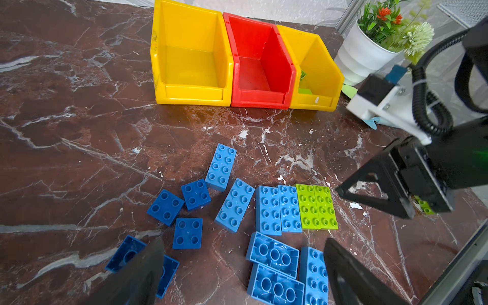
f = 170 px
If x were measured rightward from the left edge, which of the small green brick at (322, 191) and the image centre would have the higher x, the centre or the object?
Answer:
the object
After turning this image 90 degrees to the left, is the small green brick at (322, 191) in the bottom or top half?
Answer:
top
